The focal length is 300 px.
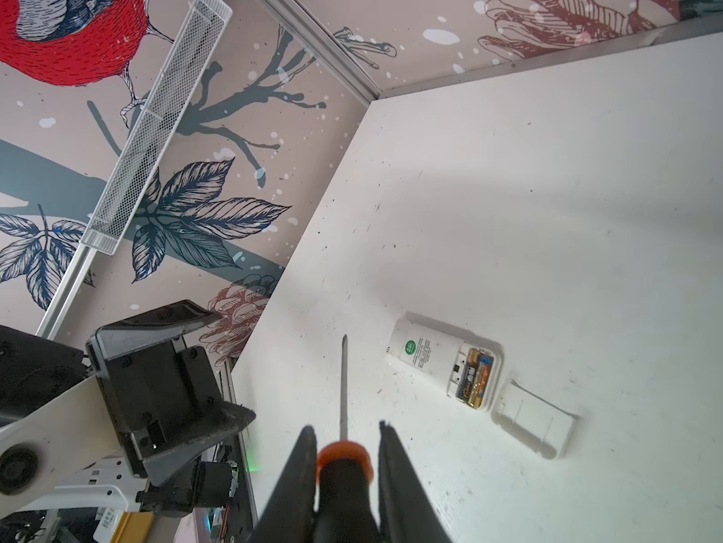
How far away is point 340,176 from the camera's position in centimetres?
68.3

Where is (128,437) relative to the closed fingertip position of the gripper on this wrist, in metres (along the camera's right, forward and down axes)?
(-0.159, 0.113, 0.059)

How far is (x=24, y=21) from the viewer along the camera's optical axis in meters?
0.46

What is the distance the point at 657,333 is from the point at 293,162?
2.254 feet

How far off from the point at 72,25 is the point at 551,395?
83.0 centimetres

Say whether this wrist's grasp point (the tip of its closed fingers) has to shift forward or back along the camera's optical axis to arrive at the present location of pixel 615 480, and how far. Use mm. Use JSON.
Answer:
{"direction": "forward", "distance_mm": 113}

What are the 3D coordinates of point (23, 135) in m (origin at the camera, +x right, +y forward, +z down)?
(-0.586, 0.498, -0.220)

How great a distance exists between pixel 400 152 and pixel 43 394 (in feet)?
1.72

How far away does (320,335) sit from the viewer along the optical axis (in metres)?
0.52

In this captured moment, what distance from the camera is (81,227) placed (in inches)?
22.64

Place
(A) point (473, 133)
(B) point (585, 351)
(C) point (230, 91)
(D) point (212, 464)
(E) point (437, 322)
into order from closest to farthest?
(B) point (585, 351) → (E) point (437, 322) → (A) point (473, 133) → (D) point (212, 464) → (C) point (230, 91)

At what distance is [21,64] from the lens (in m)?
0.47

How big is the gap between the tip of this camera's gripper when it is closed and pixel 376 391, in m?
0.30

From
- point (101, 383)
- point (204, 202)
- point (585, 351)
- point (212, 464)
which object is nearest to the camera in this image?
point (101, 383)

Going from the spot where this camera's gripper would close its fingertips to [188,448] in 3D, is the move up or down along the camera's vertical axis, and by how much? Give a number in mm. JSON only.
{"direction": "down", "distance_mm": 57}

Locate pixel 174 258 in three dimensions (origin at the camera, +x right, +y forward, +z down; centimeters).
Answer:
(-42.4, 67.0, -2.9)

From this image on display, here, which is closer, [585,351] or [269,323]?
[585,351]

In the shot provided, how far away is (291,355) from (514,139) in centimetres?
47.1

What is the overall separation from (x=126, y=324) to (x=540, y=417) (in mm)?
312

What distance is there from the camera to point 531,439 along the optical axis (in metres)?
0.25

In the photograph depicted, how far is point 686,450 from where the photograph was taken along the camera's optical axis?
192mm

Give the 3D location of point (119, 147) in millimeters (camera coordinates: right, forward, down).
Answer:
(-468, 564, -224)

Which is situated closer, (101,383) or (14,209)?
(101,383)

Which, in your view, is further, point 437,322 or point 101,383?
point 437,322

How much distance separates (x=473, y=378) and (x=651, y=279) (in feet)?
0.49

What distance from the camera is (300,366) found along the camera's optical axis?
1.740 feet

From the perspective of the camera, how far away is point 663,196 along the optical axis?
24.3 centimetres
